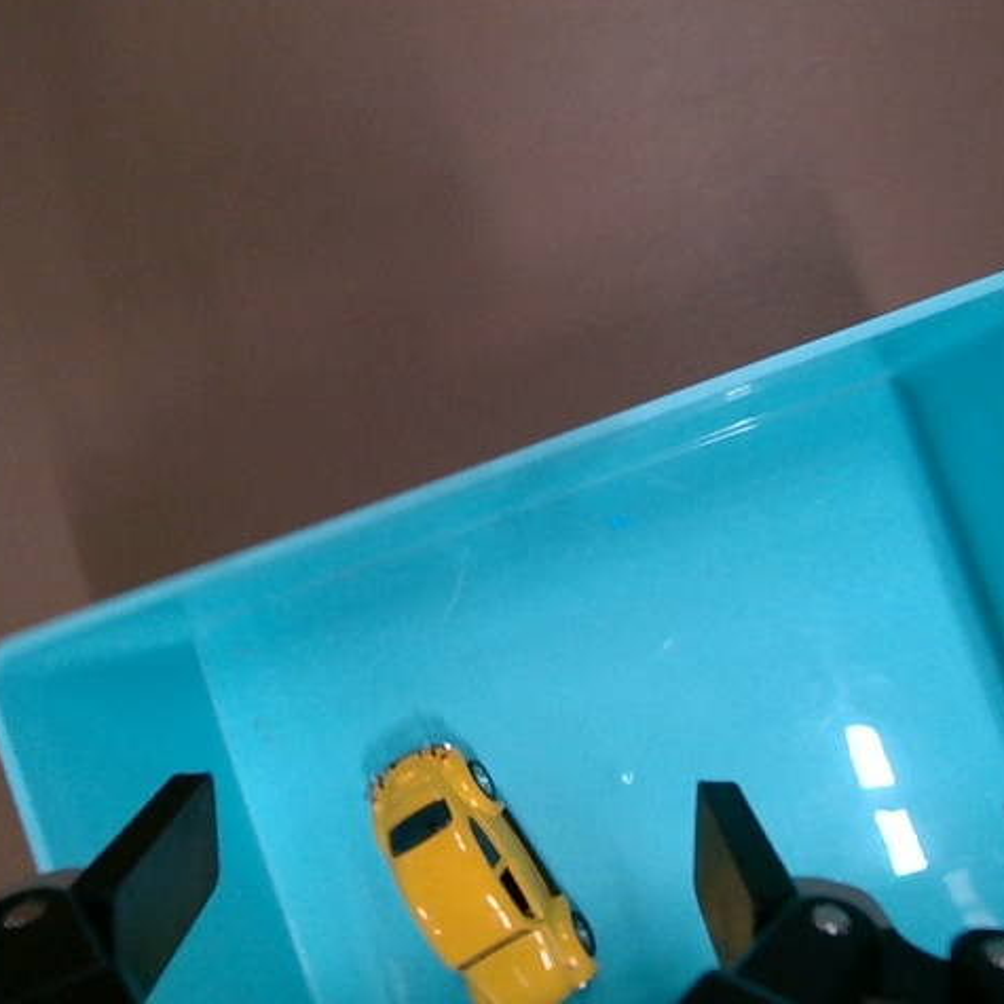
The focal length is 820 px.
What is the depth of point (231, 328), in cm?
33.8
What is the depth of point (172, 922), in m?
0.131
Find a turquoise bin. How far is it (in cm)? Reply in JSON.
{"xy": [865, 580], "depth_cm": 30.4}
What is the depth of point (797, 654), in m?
0.307
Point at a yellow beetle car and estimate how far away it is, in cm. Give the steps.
Position in the image: (491, 909)
Opposite edges: (416, 923), (529, 848)
Span in pixels = sqrt((529 - 416)^2 + (923 - 848)^2) = 136 px
Physical span ≈ 4.8 cm
Distance from the camera = focal length * physical span / span in pixels = 820 * 4.8 / 136 = 28.9 cm
